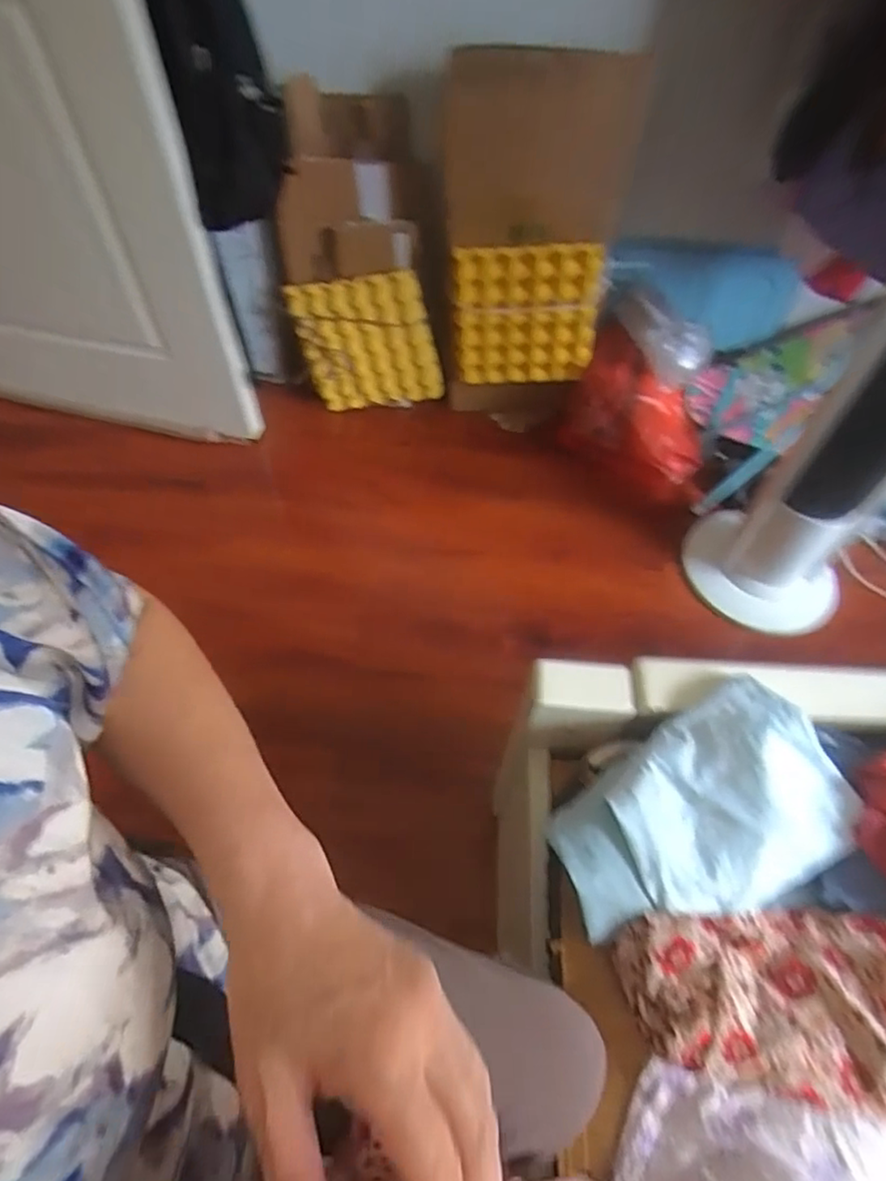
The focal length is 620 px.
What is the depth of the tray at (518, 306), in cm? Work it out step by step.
Edge pixels: (450, 292), (603, 292)
Physical size ≈ 32.0 cm
Size in the image = 603 − 450 = 153 px
Distance from the camera = focal length × physical size / size in the image = 620 × 32.0 / 153 = 129.7 cm
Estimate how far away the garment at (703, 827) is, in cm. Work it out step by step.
Edge pixels: (587, 934), (843, 775)
Physical size ≈ 26.9 cm
Size in the image = √((843 − 587)² + (934 − 775)²) = 301 px
Distance from the camera = focal length × physical size / size in the image = 620 × 26.9 / 301 = 55.4 cm
